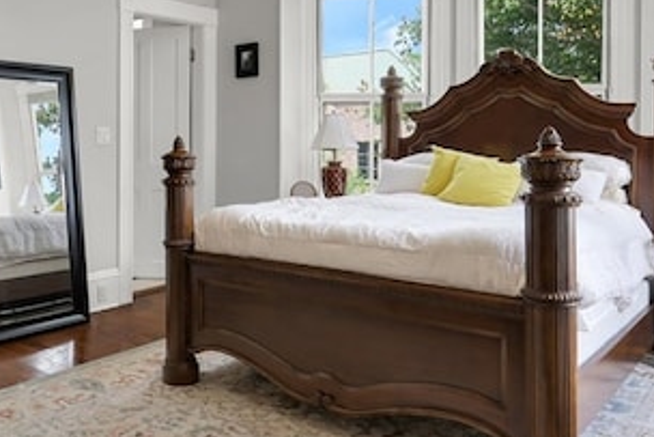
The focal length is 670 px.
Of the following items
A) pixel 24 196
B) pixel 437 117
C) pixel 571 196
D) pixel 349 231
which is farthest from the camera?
pixel 437 117

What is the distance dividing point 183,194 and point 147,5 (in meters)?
2.18

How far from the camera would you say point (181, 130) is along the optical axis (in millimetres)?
5197

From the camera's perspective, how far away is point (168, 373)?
3054 millimetres

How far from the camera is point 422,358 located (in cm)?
248

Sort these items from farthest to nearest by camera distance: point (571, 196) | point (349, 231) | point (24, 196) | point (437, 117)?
point (437, 117) > point (24, 196) > point (349, 231) > point (571, 196)

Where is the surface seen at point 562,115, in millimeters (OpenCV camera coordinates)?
(1338, -624, 4252)

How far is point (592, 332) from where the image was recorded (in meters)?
2.61

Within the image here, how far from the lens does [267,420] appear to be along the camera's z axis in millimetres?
2749

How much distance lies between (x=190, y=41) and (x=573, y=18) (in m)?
2.69

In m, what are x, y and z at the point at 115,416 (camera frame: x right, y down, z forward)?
(-0.86, 0.80, 2.68)

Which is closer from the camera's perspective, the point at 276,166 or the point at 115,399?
the point at 115,399

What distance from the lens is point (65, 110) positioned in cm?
403

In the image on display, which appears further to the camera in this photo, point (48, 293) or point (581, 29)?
point (581, 29)

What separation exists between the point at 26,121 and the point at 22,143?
14cm

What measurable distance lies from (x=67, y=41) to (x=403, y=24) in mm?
2511

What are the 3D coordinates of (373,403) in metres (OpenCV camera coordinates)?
(0.14, 0.66, 2.57)

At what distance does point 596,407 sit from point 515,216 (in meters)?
0.85

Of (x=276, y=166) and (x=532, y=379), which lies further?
(x=276, y=166)

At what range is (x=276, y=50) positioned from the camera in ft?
16.0

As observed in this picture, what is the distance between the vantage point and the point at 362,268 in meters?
2.56

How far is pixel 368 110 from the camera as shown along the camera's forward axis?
17.0ft

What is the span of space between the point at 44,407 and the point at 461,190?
2.40 m
